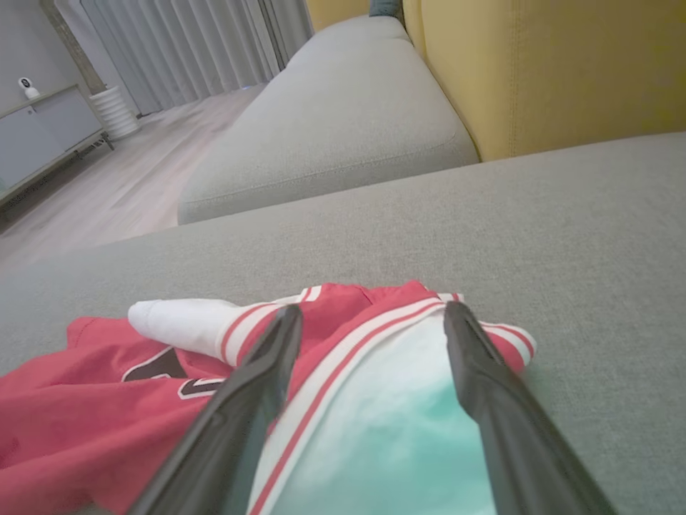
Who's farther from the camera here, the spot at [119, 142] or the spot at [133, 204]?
The spot at [119, 142].
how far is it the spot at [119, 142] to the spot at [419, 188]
3.50 m.
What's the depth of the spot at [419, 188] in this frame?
0.39 m.
